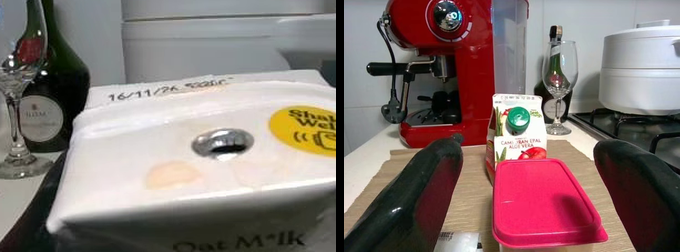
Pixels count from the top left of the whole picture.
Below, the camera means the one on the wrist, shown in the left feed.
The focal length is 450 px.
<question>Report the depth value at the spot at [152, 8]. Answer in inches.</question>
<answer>14.8 inches</answer>
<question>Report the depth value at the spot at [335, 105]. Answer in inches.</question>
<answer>2.8 inches</answer>
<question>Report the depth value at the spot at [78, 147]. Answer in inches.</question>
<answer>2.7 inches</answer>
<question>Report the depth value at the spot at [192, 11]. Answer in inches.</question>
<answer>14.1 inches</answer>
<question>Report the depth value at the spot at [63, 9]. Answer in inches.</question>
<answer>22.3 inches</answer>
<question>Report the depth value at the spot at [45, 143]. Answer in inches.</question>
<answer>19.0 inches</answer>
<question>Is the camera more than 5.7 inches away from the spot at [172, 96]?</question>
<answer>no</answer>
